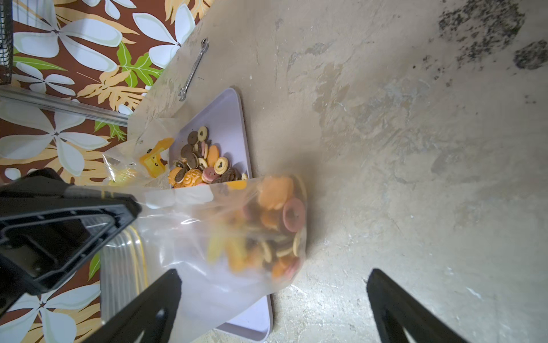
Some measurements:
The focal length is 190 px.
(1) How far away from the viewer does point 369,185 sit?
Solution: Relative to the camera, point 369,185 sits at a depth of 0.205 metres.
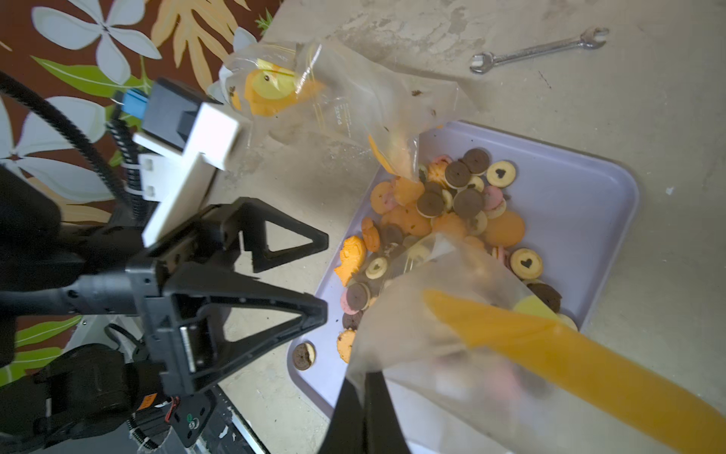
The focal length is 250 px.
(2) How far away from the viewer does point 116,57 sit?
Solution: Relative to the camera, point 116,57 sits at a depth of 0.434 metres.
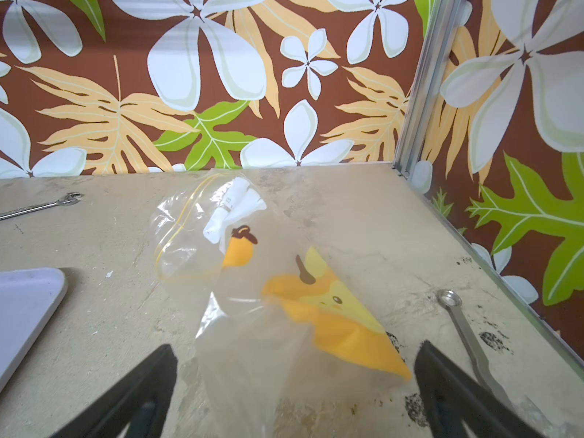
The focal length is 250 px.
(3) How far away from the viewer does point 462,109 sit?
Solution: Relative to the camera, point 462,109 sits at a depth of 0.381 metres.
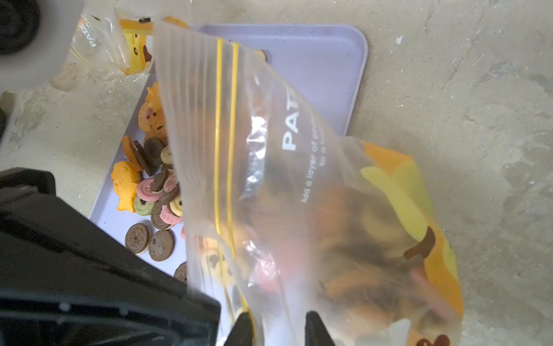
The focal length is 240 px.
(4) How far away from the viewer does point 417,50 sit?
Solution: Relative to the camera, point 417,50 sits at a depth of 0.235 metres.
